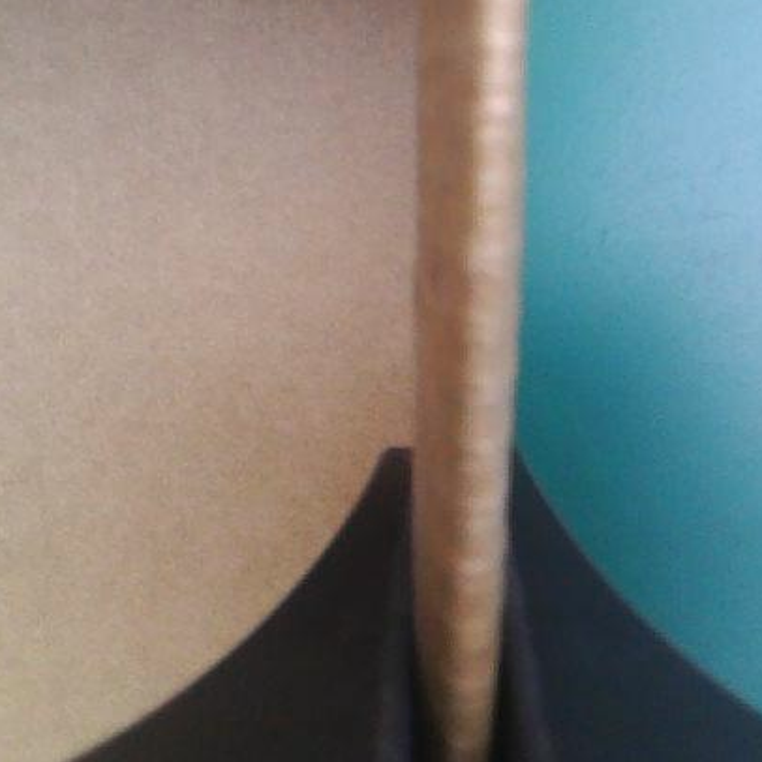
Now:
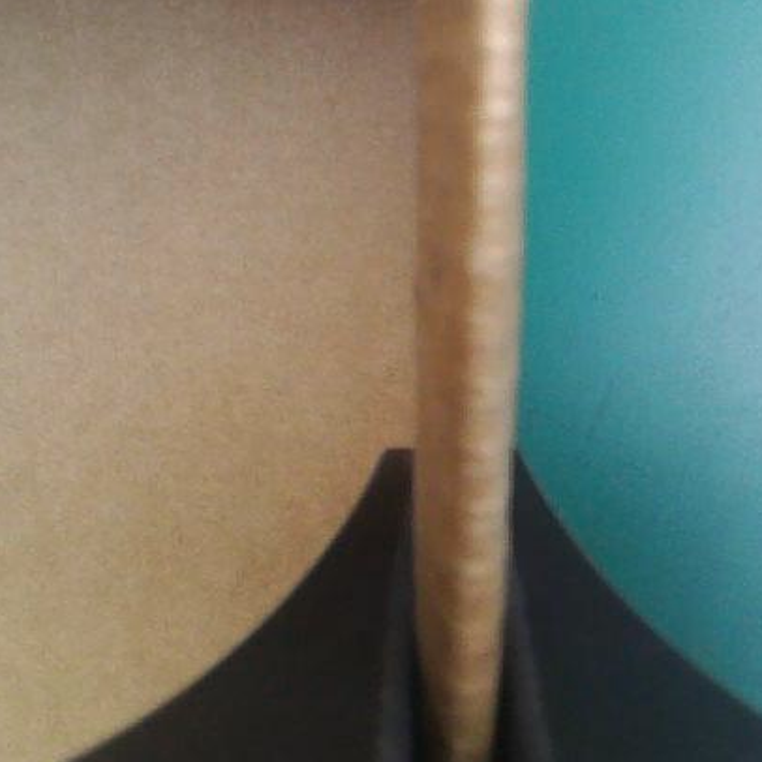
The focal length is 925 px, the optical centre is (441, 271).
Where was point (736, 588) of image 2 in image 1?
hidden
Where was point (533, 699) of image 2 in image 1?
on the gripper
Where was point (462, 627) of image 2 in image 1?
moved
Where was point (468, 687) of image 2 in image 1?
moved
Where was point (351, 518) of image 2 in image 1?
on the gripper
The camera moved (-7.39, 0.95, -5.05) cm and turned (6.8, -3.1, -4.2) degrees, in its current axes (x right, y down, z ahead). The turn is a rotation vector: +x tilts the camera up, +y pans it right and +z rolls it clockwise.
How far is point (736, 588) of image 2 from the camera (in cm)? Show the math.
In image 1: hidden, so can't triangulate
Depth by eye: about 35.1 cm
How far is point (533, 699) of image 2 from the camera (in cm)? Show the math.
In image 1: it moves with the camera, so can't triangulate
Depth by eye: about 6.8 cm
